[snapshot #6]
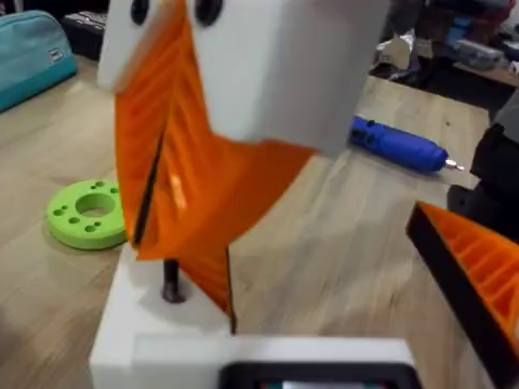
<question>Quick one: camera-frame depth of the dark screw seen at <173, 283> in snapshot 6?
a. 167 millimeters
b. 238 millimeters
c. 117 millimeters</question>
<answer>c</answer>
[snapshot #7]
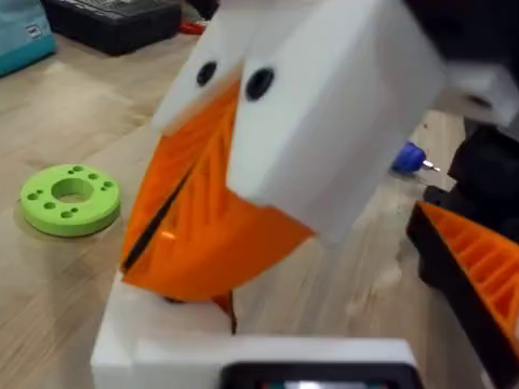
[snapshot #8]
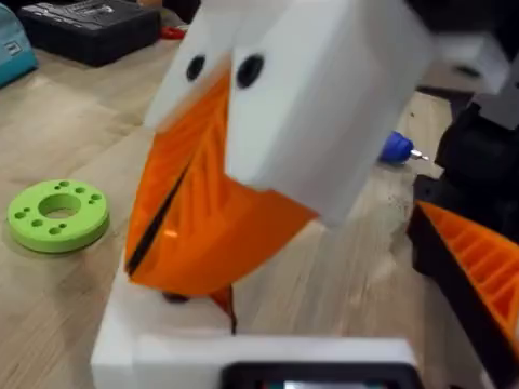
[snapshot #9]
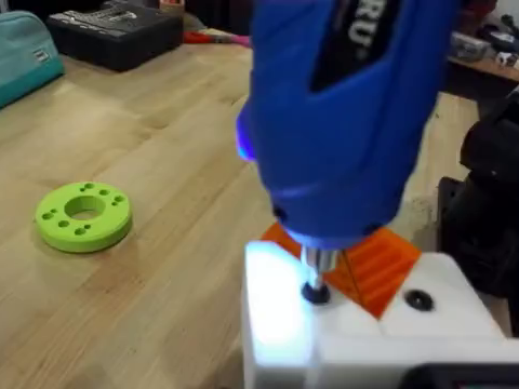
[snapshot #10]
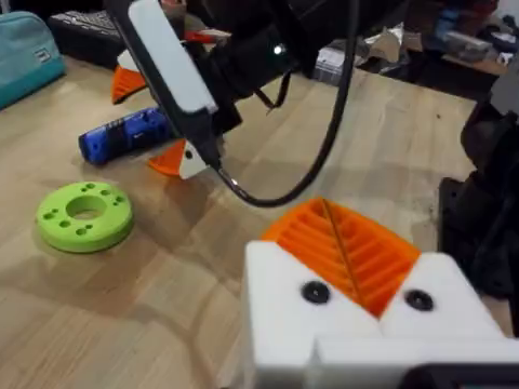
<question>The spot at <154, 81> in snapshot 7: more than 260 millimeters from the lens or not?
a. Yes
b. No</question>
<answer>a</answer>
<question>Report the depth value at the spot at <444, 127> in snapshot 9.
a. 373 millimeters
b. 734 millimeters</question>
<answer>b</answer>
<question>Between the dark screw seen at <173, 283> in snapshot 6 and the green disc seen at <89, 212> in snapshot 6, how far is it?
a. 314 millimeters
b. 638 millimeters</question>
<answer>a</answer>
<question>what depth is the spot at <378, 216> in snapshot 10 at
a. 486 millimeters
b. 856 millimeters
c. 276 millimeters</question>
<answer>a</answer>
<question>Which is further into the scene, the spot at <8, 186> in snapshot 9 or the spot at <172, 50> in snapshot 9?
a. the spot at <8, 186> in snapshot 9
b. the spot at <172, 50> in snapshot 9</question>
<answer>b</answer>
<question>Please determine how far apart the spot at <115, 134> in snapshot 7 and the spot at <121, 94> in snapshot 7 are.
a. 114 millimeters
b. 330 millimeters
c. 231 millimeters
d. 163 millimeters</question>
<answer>a</answer>
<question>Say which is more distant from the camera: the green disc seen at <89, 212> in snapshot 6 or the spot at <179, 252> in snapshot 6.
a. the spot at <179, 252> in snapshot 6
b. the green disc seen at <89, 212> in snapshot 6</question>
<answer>b</answer>
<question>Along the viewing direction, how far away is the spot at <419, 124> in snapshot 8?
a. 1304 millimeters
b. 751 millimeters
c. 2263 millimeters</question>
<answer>b</answer>
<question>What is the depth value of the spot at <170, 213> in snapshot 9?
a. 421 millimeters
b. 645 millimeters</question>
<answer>a</answer>
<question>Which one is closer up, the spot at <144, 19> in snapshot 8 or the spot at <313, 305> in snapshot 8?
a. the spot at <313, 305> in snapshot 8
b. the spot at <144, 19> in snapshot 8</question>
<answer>a</answer>
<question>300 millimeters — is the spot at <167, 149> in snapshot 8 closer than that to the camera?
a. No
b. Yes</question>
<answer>b</answer>
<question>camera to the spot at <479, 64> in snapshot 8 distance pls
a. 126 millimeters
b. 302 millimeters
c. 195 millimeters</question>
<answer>a</answer>
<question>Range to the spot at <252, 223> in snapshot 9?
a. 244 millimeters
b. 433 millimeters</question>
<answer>b</answer>
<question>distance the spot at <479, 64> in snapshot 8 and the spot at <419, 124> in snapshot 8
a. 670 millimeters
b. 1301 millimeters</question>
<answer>a</answer>
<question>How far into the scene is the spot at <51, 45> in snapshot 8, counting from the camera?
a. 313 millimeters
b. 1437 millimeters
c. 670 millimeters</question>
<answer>c</answer>
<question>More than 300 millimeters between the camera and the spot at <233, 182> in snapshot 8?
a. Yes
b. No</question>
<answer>b</answer>
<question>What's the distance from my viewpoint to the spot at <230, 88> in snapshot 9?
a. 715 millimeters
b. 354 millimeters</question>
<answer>a</answer>
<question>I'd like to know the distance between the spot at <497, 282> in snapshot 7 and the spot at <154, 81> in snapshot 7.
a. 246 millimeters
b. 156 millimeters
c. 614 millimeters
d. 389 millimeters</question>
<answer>c</answer>
